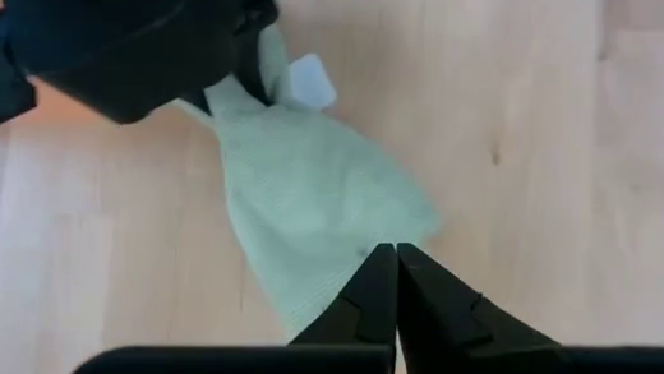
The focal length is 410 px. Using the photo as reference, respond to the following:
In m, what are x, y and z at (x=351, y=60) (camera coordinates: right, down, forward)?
(0.012, -0.074, 0.244)

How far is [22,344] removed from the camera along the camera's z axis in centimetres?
28.0

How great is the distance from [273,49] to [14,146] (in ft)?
0.72

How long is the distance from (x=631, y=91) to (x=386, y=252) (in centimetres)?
18.9

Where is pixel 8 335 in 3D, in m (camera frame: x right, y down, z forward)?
(-0.218, 0.100, 0.283)

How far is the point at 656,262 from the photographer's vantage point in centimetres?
19.4

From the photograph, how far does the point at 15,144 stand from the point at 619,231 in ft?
1.26

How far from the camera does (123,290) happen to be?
0.869 ft

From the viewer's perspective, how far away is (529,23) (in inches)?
8.73

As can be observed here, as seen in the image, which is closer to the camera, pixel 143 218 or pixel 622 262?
pixel 622 262

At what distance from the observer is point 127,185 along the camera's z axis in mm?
272

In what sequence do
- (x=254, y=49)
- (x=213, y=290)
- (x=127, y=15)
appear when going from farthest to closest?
1. (x=213, y=290)
2. (x=254, y=49)
3. (x=127, y=15)

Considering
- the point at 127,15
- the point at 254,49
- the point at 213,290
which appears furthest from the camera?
the point at 213,290

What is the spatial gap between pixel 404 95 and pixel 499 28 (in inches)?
2.49

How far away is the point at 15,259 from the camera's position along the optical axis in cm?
28.8

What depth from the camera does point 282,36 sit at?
256 millimetres

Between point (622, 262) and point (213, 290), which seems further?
point (213, 290)

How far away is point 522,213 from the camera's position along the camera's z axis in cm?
21.2

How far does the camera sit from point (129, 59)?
114 millimetres

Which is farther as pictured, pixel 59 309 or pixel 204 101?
pixel 59 309

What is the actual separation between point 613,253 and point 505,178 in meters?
0.07

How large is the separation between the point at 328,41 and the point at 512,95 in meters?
0.11

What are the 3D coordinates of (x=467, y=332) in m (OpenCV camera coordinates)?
(0.021, 0.022, 0.061)
